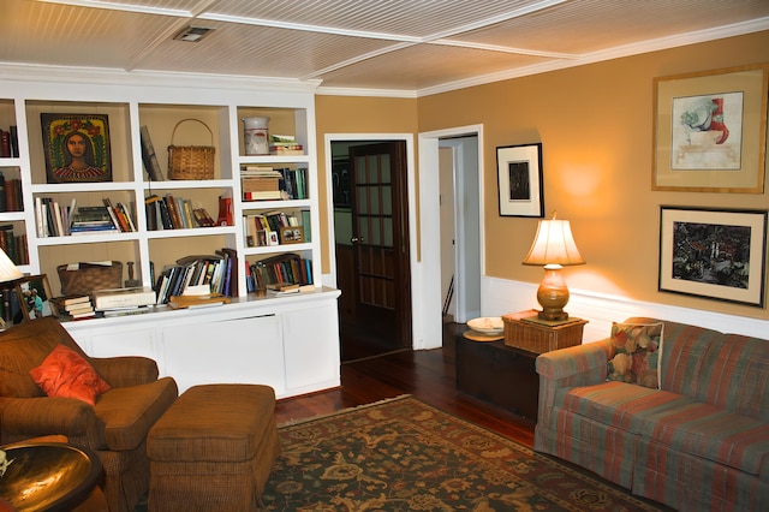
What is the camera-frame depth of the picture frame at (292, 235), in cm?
524.6
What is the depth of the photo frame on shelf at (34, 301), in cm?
426.2
